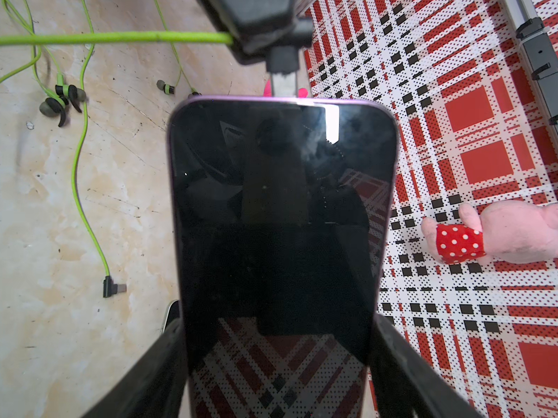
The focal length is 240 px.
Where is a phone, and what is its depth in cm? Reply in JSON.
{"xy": [283, 168], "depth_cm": 7.4}
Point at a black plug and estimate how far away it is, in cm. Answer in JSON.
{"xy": [111, 288], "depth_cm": 25.2}
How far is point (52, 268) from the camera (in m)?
0.22
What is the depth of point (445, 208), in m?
0.54
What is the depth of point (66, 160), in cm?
25.2
